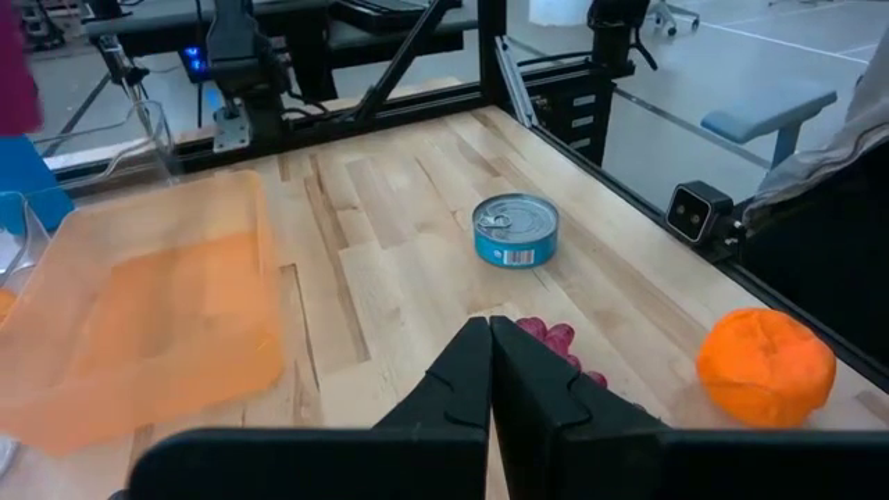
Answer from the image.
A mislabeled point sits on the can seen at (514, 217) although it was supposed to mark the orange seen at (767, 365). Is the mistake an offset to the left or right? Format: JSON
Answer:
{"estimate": "left"}
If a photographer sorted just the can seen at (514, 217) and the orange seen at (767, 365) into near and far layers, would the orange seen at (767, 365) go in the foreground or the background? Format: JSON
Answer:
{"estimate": "the foreground"}
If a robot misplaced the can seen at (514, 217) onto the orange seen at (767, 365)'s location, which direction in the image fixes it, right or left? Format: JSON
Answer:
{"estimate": "left"}
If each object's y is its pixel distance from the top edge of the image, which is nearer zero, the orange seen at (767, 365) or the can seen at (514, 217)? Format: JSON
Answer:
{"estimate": "the can"}
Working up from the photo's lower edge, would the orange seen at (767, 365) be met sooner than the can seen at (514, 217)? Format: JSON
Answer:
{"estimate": "yes"}
